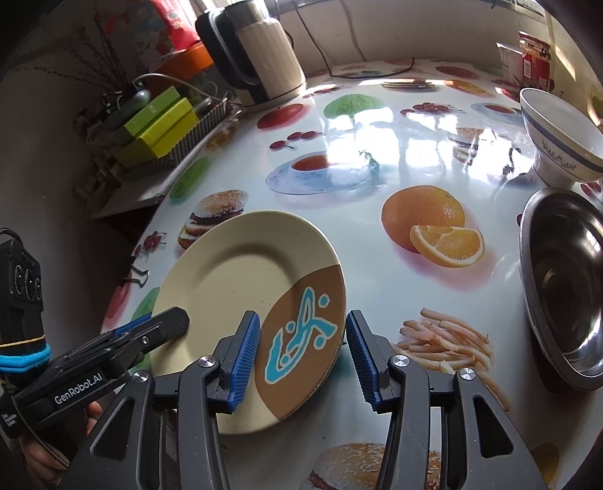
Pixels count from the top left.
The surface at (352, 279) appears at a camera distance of 0.146 m.
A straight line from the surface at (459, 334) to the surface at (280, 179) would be 0.207 m long.
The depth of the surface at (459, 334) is 0.103 m.
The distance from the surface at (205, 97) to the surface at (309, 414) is 0.658 m.
